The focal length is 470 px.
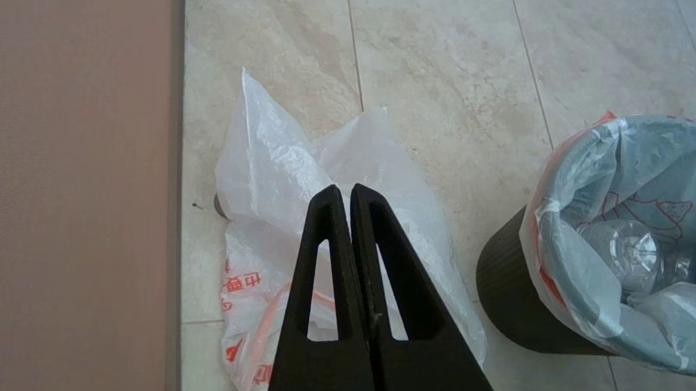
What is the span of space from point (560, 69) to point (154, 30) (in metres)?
0.686

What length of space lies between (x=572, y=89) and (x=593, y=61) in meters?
0.077

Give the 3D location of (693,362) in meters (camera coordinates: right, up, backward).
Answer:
(0.295, -0.145, -0.417)

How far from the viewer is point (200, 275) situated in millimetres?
652

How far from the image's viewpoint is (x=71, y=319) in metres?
0.340

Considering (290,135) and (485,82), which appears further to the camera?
(485,82)

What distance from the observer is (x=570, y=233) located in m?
0.425

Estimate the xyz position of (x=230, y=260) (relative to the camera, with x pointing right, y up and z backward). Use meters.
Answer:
(-0.168, -0.092, -0.641)

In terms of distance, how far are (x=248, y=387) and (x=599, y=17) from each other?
2.944 ft

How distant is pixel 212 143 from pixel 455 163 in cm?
39.9

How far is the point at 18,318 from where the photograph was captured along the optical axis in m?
0.277

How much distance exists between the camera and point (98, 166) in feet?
1.350

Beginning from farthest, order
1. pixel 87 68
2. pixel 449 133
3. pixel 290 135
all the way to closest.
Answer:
pixel 449 133 > pixel 290 135 > pixel 87 68

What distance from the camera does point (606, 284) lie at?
1.391ft

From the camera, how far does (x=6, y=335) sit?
26.5 centimetres

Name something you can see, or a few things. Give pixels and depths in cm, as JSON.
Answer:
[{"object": "bin", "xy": [508, 294], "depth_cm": 59.8}]

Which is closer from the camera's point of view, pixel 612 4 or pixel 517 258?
pixel 517 258

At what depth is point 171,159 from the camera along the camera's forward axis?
0.660 m
